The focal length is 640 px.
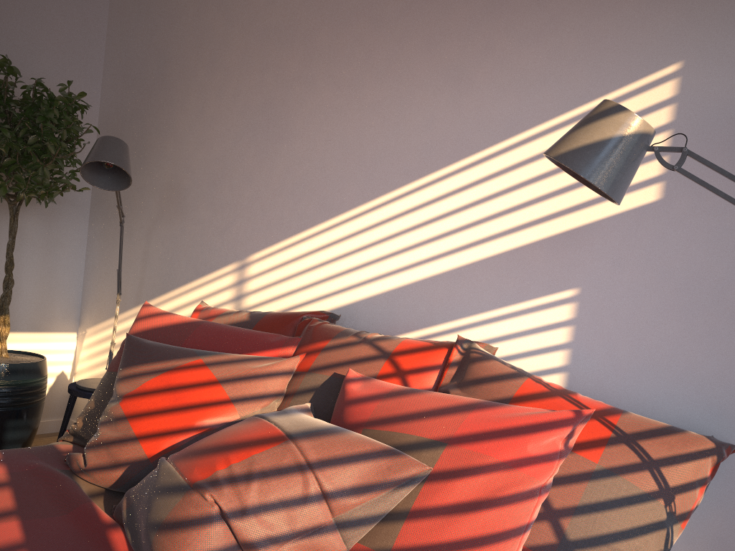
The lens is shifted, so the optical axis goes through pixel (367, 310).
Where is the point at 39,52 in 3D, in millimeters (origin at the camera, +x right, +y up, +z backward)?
(-1822, 1434, -3534)

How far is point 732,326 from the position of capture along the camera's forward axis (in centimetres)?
163

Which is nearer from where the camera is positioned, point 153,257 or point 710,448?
point 710,448

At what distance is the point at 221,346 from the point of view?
7.18ft

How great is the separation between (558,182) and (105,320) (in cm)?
278

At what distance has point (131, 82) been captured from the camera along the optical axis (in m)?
3.59

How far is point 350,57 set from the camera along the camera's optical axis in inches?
99.1

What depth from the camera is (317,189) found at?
103 inches

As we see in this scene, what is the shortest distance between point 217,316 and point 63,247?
174cm

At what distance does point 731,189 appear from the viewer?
1.64 meters

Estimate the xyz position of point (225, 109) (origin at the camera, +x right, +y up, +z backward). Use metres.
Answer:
(-0.68, 0.96, -3.03)

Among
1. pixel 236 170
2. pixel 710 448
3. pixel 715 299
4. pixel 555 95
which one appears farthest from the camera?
pixel 236 170

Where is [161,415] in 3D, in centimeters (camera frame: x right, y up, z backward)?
(-59, -30, -184)

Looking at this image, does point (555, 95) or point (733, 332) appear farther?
point (555, 95)

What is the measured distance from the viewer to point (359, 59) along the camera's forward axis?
2.49 m

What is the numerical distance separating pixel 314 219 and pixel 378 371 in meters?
0.92

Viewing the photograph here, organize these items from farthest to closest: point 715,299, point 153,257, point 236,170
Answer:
point 153,257 → point 236,170 → point 715,299

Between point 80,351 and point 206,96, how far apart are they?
5.84ft

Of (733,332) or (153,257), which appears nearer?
(733,332)

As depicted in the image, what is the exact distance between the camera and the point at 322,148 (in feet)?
8.53

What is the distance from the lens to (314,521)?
132cm

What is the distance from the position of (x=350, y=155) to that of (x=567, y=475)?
152 centimetres

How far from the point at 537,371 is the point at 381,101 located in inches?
46.3
